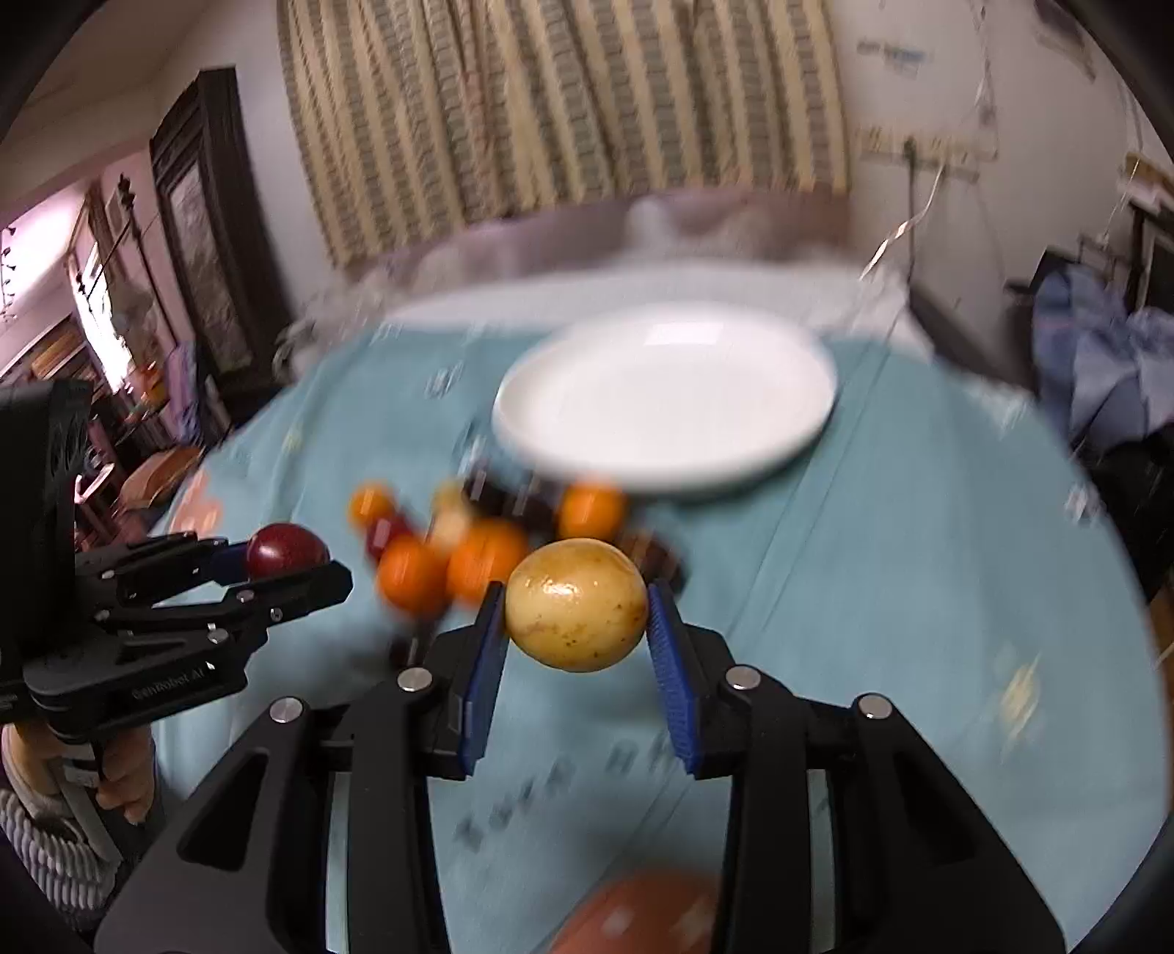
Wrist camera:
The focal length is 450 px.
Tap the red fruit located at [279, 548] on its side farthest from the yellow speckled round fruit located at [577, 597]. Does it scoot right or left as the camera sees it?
right

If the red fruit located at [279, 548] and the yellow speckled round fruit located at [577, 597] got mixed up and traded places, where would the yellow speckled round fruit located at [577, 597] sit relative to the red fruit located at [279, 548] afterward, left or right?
left

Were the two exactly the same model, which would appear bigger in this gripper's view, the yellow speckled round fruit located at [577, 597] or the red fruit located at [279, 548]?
the yellow speckled round fruit

